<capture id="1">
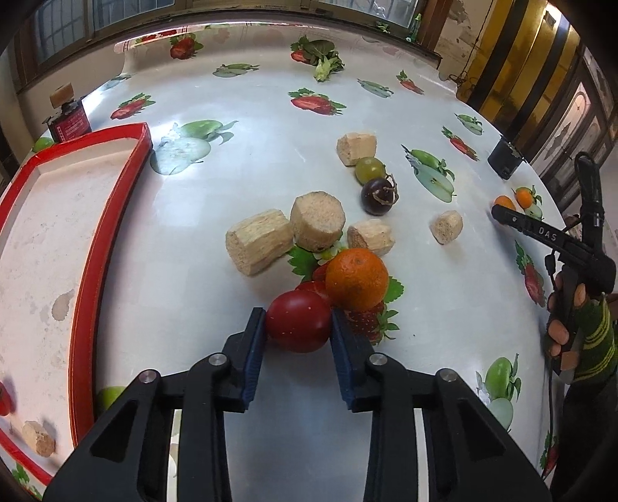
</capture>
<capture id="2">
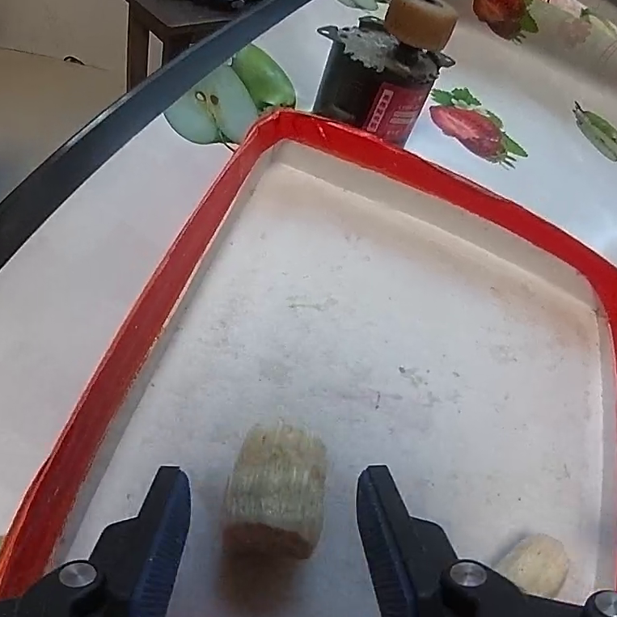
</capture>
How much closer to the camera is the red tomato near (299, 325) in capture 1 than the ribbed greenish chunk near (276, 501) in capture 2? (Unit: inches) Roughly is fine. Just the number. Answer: 1
